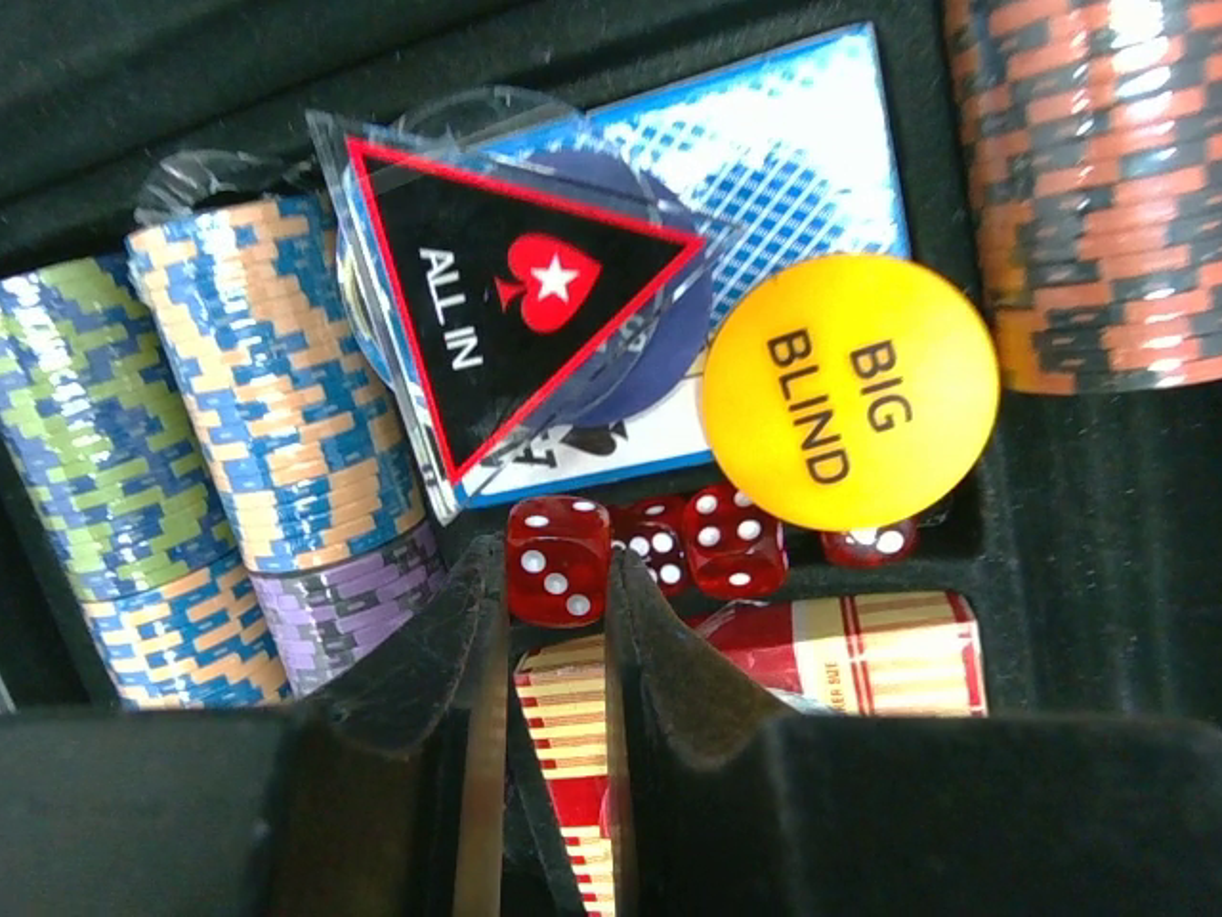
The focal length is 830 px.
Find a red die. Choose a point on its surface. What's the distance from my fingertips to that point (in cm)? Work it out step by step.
Where the fingertips would meet: pixel (556, 564), depth ≈ 14.9 cm
Red die: pixel (558, 551), depth ≈ 13.8 cm
Forward = object depth - fingertip depth = 13.8 - 14.9 = -1.1 cm
Right of the fingertips ≈ 0.1 cm
Down from the fingertips ≈ -0.4 cm
Distance = √(forward² + right² + down²) = √((-1.1)² + 0.1² + (-0.4)²) = 1.2 cm
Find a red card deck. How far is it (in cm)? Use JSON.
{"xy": [883, 650], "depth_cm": 15.2}
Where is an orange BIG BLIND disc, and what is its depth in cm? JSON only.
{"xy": [848, 392], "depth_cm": 13.9}
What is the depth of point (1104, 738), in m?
0.033
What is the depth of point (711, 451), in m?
0.153
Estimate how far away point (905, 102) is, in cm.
12.9
